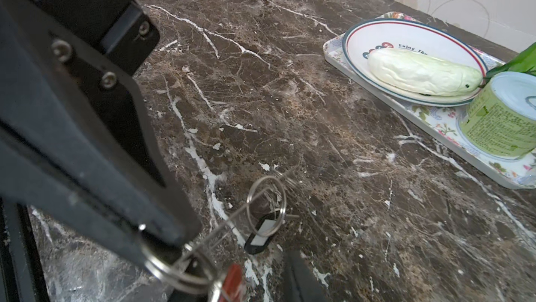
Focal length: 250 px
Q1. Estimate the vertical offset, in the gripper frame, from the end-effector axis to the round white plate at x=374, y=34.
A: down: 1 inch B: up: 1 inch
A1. B

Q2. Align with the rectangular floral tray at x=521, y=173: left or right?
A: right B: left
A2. A

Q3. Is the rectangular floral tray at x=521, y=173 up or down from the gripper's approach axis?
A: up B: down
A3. B

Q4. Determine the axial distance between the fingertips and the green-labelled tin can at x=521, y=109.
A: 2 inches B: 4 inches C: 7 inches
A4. C

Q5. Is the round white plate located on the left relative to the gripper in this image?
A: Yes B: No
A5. B

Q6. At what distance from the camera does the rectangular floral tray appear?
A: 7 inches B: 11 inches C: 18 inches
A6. B

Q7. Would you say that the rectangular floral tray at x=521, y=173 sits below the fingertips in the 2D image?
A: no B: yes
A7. A

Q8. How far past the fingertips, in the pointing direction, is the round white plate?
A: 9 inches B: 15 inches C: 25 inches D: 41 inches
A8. B

